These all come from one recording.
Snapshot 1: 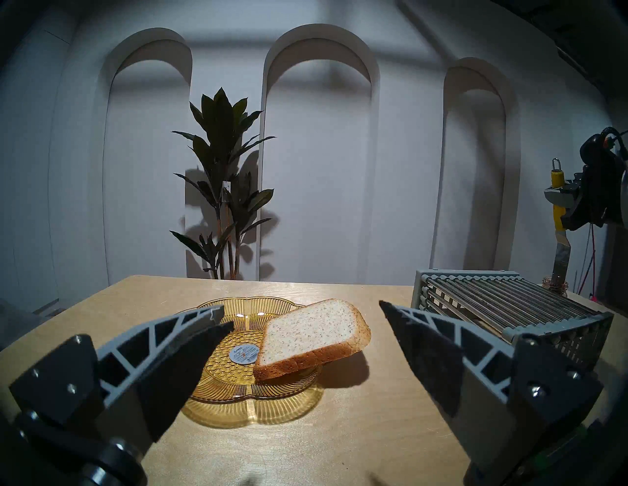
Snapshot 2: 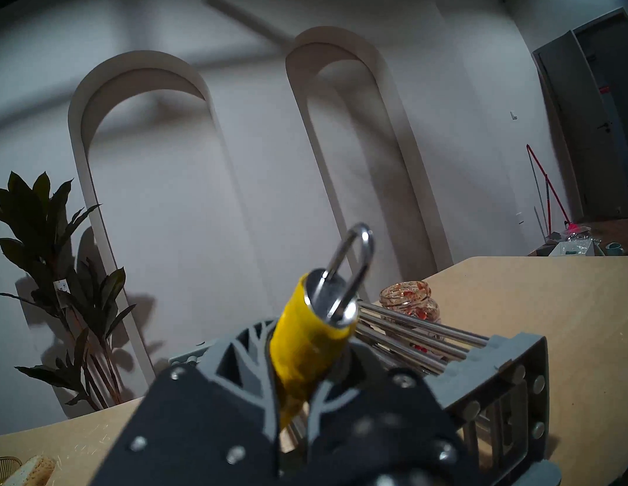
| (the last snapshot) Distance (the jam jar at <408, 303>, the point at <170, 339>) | 5.4 feet. |
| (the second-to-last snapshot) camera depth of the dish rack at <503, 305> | 0.9 feet. |
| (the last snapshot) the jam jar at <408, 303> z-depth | 0.9 feet. |
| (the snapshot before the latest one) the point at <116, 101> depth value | 5.1 feet. |
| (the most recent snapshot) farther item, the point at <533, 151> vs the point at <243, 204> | The point at <533, 151>. |
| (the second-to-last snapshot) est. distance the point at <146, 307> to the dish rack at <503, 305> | 1.8 feet. |
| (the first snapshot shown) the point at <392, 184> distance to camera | 5.3 feet. |
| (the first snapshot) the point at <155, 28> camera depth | 4.4 feet. |
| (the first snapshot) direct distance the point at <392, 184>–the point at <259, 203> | 3.0 feet. |
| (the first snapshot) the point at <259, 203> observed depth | 5.0 feet. |
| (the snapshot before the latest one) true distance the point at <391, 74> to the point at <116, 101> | 6.8 feet. |
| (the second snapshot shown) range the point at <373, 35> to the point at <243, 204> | 5.2 feet. |
